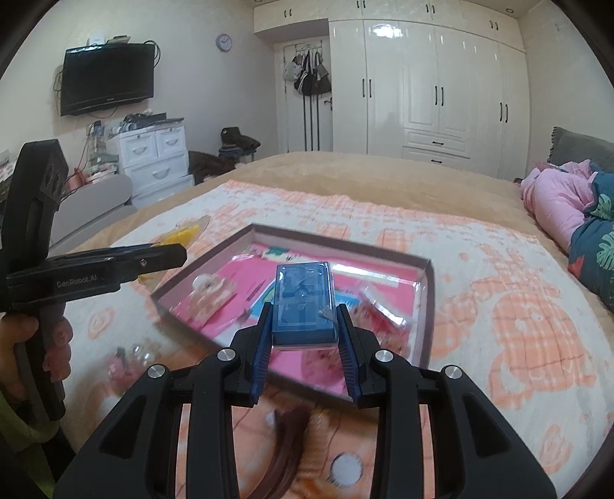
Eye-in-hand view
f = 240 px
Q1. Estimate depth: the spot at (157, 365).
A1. Roughly 65 mm.

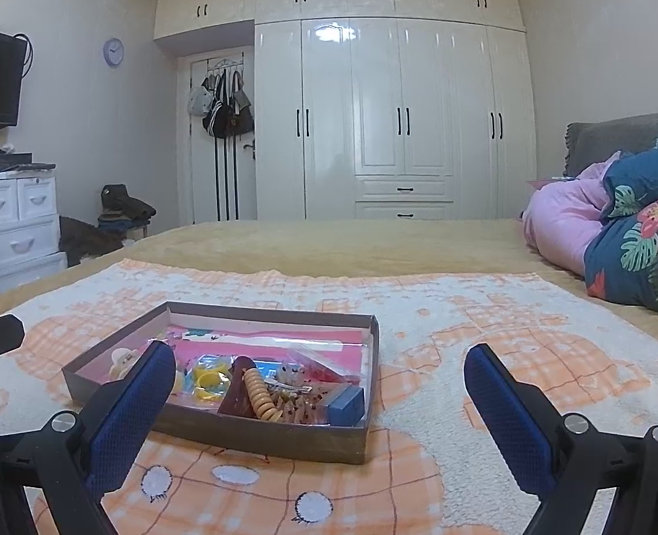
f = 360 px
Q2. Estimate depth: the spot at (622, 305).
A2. Roughly 506 mm.

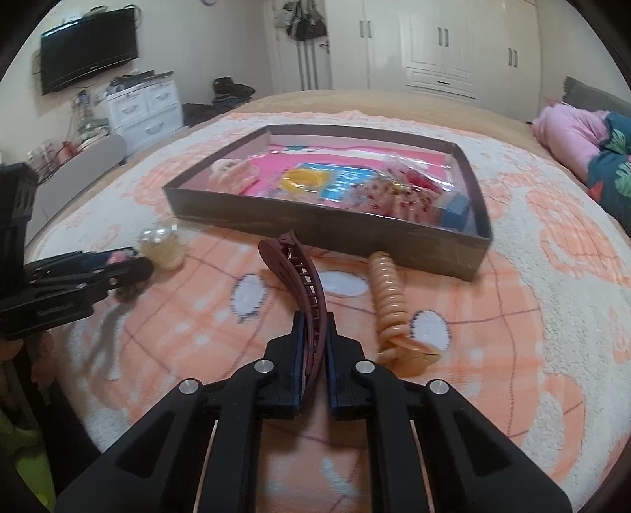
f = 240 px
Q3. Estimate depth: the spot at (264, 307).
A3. Roughly 143 mm.

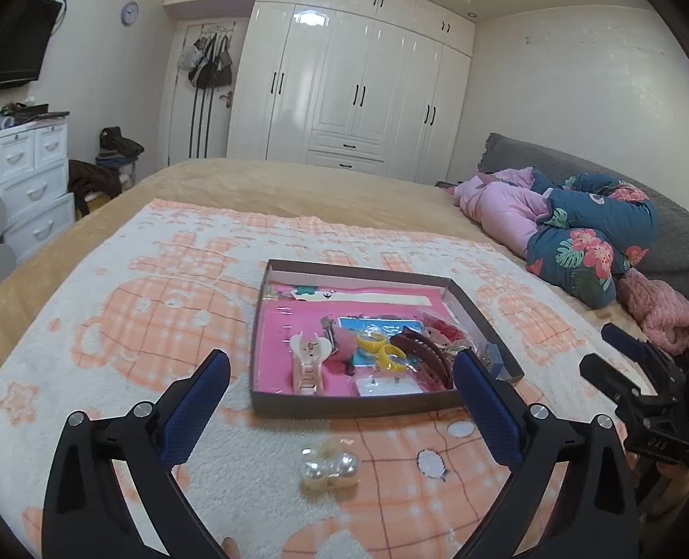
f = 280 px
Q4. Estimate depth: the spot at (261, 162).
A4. Roughly 1473 mm.

